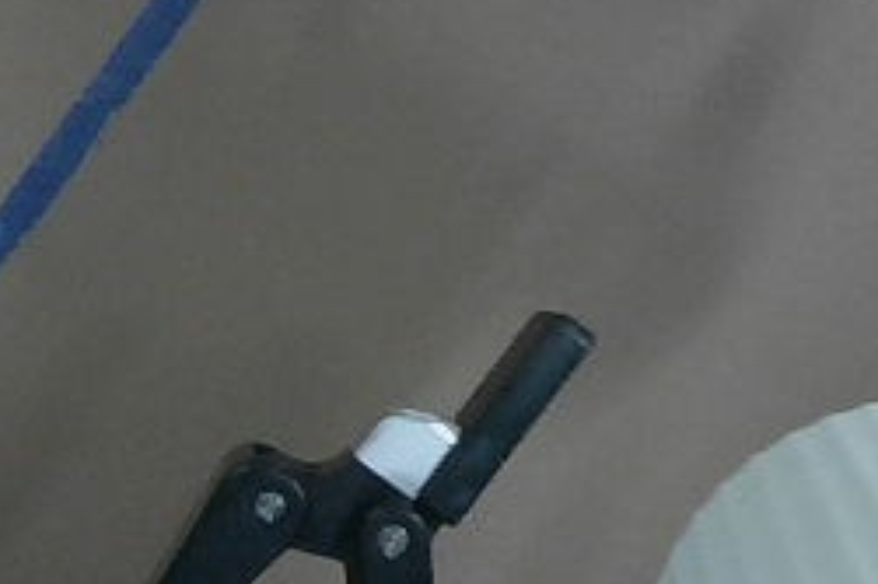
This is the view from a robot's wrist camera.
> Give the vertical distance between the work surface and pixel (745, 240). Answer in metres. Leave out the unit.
0.000
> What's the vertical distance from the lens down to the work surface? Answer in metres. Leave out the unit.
0.410
